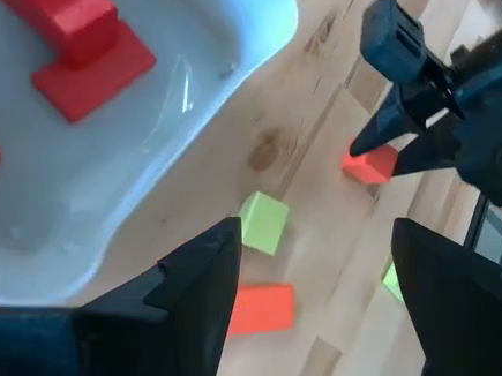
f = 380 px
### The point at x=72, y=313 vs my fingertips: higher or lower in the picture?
lower

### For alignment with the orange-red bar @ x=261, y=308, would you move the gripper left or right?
left

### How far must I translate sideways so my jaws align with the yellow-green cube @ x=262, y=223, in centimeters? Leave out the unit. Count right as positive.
-2.9

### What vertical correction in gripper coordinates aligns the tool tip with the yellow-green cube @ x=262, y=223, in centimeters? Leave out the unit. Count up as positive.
-6.5

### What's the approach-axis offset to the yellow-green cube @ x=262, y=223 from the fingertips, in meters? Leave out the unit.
0.132

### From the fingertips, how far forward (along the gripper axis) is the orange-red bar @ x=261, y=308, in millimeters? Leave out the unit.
108

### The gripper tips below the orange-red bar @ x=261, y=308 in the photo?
no

